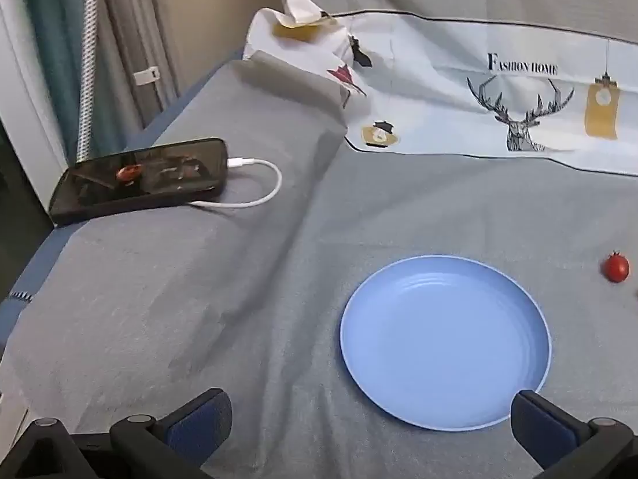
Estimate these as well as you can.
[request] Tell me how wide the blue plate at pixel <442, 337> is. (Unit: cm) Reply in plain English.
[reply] The estimated width of the blue plate at pixel <442, 337> is 19.6 cm.
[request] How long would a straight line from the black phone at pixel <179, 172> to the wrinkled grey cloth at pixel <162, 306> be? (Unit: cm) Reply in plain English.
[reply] The direct distance between the black phone at pixel <179, 172> and the wrinkled grey cloth at pixel <162, 306> works out to 12.0 cm.
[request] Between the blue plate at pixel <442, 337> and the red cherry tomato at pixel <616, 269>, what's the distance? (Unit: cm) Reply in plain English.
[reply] The actual distance between the blue plate at pixel <442, 337> and the red cherry tomato at pixel <616, 269> is close to 23.4 cm.
